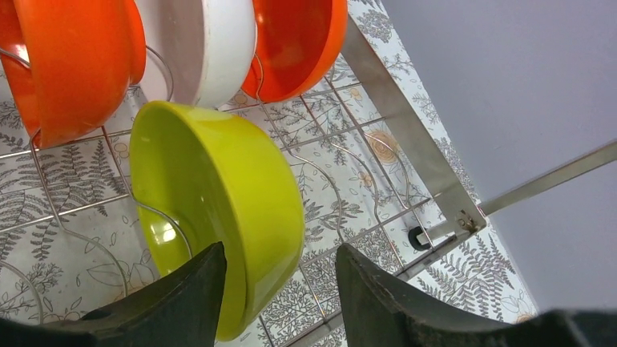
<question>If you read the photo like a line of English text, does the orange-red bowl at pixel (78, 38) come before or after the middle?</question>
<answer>before</answer>
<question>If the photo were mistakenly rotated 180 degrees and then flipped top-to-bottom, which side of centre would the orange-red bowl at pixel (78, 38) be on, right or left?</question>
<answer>right</answer>
